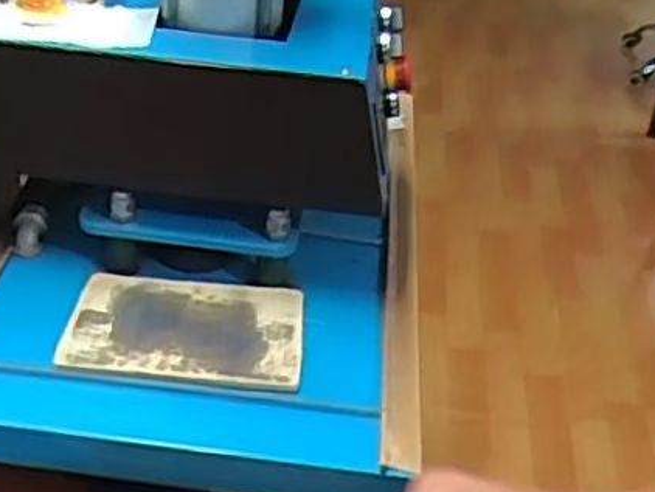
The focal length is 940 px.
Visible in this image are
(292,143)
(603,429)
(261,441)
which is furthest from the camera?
(603,429)

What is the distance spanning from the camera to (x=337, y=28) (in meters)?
0.829

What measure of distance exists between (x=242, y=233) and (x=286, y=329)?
0.304 ft

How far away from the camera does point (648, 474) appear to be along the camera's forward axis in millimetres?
1925

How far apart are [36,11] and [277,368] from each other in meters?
0.362

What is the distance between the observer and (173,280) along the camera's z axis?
858 mm

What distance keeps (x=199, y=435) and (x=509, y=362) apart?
146.6 cm

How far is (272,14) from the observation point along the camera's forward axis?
0.820 m

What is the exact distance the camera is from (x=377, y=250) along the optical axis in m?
0.929

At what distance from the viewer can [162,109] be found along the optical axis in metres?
0.780

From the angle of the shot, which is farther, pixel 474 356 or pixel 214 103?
pixel 474 356

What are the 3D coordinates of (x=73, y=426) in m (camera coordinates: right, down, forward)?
(-0.194, 0.137, 0.714)

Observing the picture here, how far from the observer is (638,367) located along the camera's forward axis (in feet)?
6.974

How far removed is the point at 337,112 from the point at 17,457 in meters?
0.380

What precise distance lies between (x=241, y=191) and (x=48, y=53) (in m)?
0.236

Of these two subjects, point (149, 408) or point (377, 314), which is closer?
point (149, 408)

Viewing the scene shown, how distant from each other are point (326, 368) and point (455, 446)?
3.916ft

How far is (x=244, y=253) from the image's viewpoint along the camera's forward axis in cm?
84.9

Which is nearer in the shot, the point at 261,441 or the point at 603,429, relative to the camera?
the point at 261,441

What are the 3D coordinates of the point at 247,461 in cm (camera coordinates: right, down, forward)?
(-6.2, 16.4, 72.7)

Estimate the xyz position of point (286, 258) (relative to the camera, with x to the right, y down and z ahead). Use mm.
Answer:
(-38, 11, 859)

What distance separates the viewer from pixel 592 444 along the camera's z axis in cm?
192.2

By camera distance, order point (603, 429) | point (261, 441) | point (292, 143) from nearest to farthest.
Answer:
point (261, 441) < point (292, 143) < point (603, 429)
